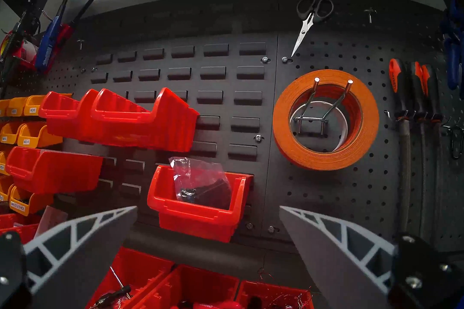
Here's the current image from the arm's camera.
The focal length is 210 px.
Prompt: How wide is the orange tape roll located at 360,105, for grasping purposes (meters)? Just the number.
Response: 0.117

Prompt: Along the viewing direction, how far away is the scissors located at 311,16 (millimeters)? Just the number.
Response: 316

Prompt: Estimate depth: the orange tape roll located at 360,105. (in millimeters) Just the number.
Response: 211

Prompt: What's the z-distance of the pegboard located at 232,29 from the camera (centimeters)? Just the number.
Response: 40.9

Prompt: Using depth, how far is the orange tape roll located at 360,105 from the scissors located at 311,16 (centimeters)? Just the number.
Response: 20.5

